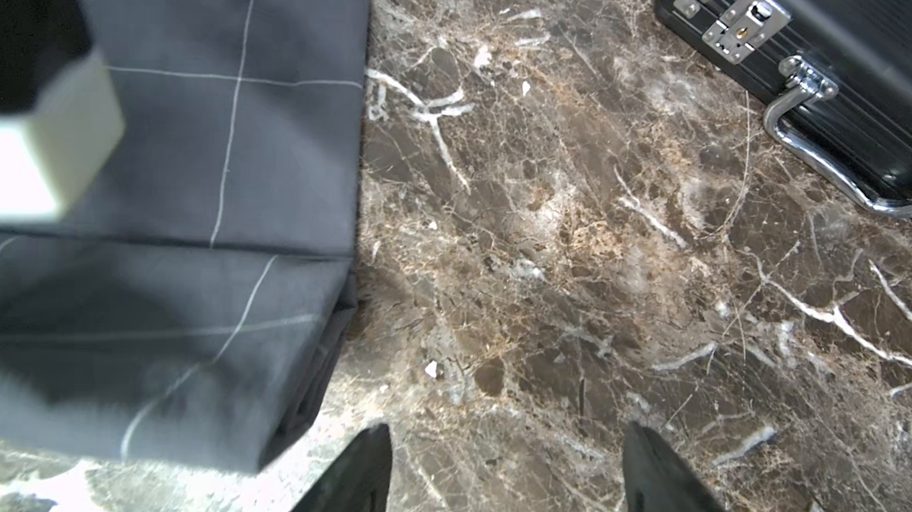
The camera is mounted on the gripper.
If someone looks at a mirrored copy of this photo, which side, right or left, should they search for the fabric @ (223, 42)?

right

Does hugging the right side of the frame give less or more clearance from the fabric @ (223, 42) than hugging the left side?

more

